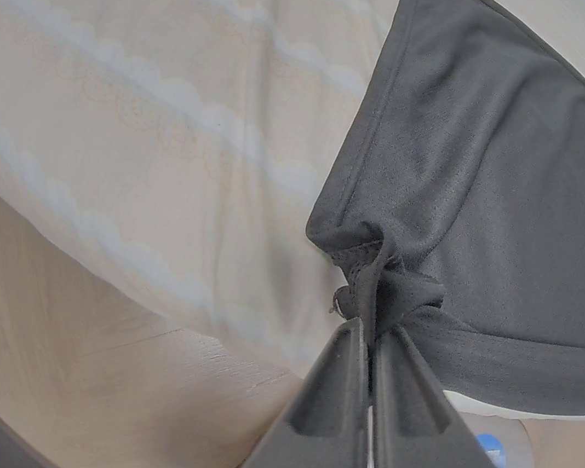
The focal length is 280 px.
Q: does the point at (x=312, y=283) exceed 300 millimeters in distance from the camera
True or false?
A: false
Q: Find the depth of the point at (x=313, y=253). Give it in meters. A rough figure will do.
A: 0.14 meters
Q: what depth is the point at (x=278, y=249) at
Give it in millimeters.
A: 135 millimeters
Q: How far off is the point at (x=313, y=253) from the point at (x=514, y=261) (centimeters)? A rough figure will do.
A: 13 centimeters
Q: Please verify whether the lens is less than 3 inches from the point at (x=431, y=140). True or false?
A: false
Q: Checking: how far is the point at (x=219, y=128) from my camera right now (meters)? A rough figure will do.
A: 0.14 meters
